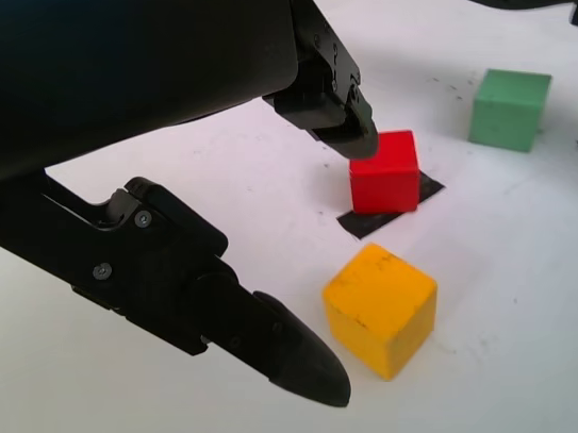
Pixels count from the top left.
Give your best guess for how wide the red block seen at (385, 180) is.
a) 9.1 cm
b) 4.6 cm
b
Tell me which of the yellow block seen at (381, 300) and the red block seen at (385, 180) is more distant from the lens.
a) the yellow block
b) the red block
b
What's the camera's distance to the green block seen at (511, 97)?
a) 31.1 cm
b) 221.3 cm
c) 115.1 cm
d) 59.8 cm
a
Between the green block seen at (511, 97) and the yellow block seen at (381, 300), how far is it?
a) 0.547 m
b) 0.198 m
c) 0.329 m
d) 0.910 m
b
